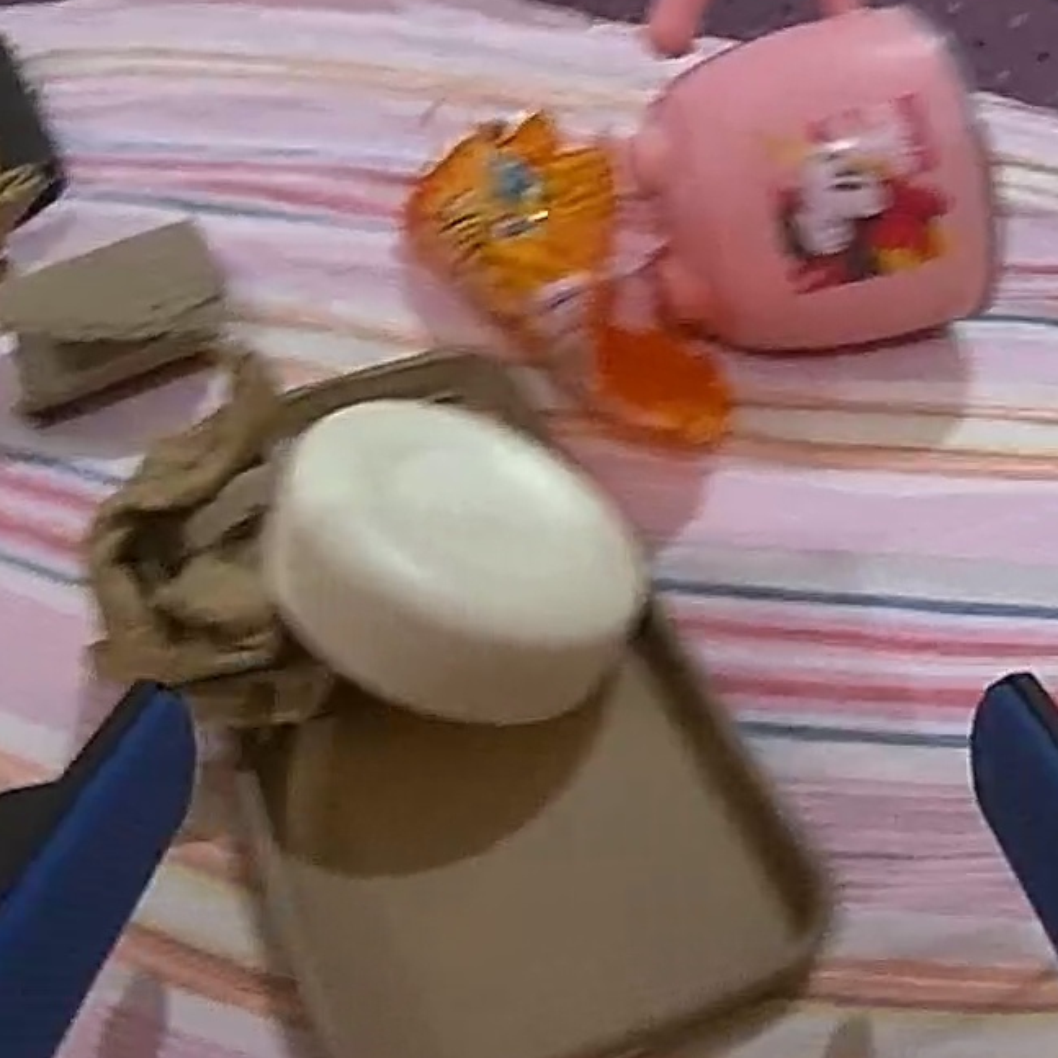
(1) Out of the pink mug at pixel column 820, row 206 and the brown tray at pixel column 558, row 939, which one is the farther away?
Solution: the pink mug
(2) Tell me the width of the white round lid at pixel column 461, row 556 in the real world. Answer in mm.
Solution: 57 millimeters
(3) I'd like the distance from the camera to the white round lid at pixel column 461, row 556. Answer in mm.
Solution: 143 millimeters
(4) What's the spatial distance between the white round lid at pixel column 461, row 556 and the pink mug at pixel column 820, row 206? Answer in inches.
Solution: 4.2 inches
